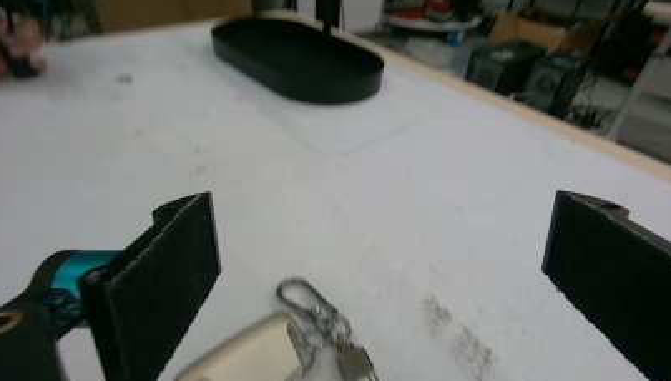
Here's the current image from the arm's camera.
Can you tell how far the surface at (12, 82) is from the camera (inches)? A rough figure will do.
17 inches.

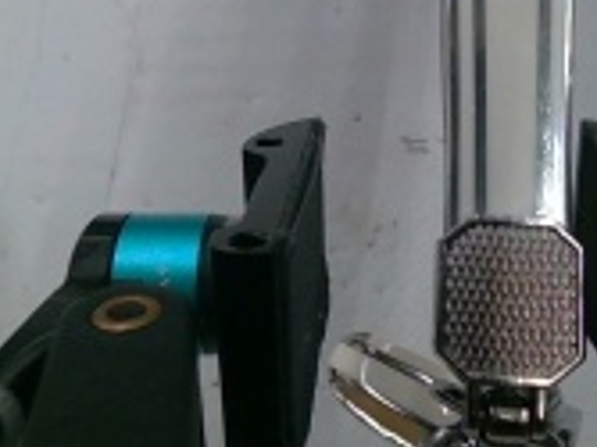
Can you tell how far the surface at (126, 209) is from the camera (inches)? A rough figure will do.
10 inches.

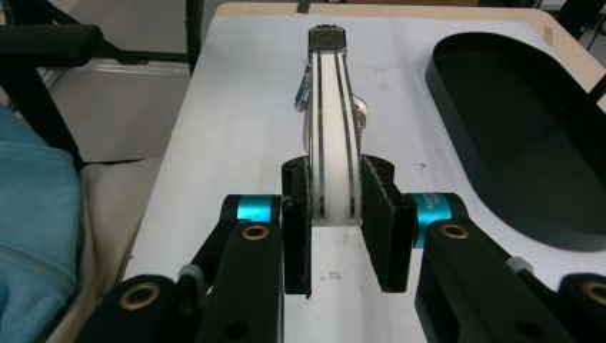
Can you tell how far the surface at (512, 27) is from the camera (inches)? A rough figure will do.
19 inches.

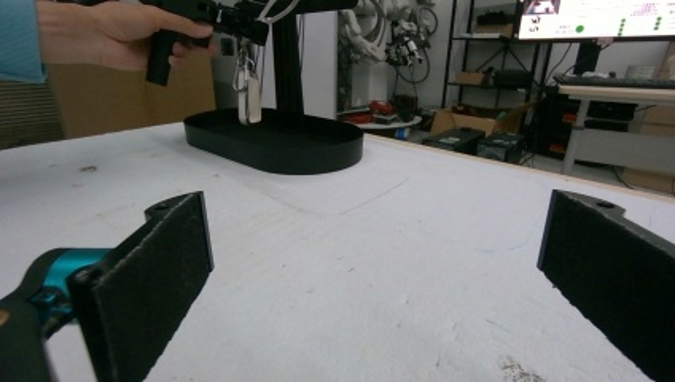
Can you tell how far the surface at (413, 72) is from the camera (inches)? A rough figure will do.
137 inches.

